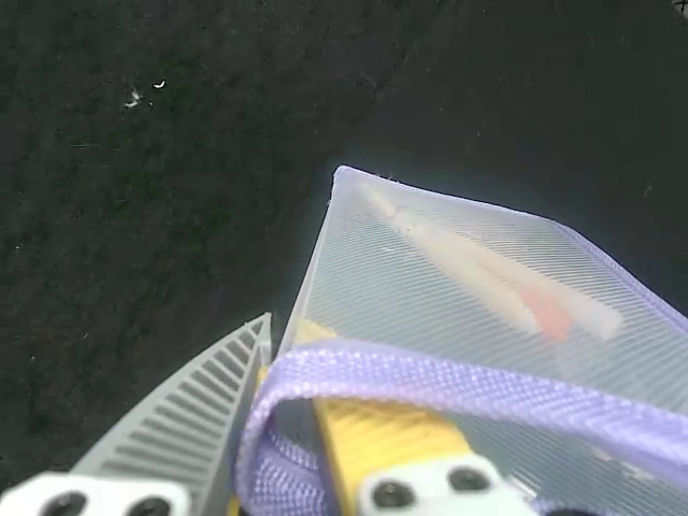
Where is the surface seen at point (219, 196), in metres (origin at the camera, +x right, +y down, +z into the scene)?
(-0.062, -0.031, 0.268)

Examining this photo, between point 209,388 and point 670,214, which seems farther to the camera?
point 670,214

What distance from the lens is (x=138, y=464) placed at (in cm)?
8.3

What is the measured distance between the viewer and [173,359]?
0.866ft

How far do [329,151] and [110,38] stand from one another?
0.129 meters

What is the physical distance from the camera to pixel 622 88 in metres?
0.312

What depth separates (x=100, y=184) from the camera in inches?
10.11

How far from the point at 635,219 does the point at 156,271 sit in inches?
11.61

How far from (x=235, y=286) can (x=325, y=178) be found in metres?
0.079

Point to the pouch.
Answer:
(462,291)

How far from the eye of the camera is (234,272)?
0.886ft

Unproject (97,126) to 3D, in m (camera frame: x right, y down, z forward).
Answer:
(-0.122, -0.065, 0.256)

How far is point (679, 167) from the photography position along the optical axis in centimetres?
32.1

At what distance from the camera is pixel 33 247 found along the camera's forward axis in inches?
9.89

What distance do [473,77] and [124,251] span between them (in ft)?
0.734

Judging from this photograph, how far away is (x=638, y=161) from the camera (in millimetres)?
315

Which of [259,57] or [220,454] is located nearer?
[220,454]
